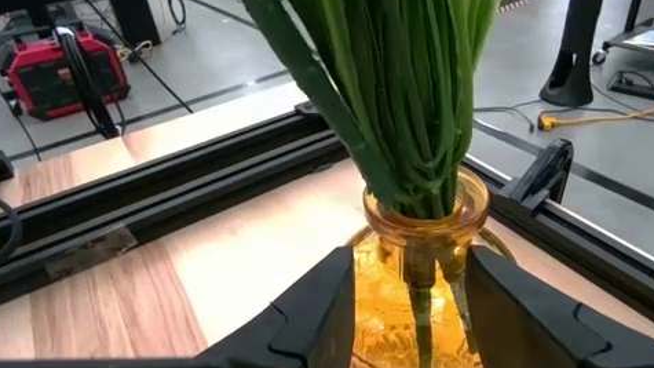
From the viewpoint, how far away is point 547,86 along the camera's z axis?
2.418 meters

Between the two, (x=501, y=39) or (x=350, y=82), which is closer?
(x=350, y=82)

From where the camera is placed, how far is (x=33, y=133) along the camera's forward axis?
7.425 ft

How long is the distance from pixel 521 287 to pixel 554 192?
239 millimetres

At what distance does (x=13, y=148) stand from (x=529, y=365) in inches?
100.32

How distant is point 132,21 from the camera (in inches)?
111.89

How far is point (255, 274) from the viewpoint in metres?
0.273

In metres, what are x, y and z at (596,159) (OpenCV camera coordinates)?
(1.222, -0.113, 1.900)

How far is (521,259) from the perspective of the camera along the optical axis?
0.256 m

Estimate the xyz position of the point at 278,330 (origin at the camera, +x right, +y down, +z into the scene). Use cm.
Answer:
(-0.7, 2.1, 6.6)

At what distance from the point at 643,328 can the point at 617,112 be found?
2.473 m

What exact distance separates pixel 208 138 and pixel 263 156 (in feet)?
0.249

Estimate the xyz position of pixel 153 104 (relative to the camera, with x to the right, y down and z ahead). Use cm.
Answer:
(-91.5, -42.4, 245.8)

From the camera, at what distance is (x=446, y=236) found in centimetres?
9.3

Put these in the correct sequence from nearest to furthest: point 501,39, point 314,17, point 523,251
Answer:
point 314,17
point 523,251
point 501,39

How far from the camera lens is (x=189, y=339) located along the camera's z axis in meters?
0.240

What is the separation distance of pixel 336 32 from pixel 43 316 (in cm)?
27.1

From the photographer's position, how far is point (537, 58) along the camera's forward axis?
284.7 cm

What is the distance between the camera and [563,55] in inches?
94.11

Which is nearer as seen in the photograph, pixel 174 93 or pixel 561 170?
pixel 561 170

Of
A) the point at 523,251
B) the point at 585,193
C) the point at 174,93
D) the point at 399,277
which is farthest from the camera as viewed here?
the point at 174,93

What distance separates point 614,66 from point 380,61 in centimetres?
322.0

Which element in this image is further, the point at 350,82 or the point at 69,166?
the point at 69,166
